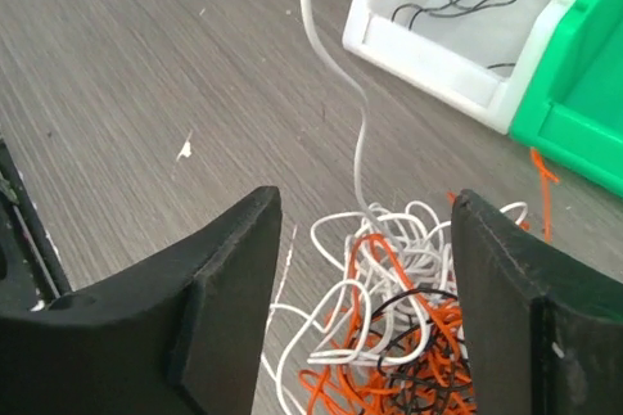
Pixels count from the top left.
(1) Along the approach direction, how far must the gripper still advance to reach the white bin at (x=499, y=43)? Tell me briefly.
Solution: I'd say 20.2 centimetres.
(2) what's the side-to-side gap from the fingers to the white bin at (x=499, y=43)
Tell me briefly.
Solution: From here, 8.8 centimetres right.
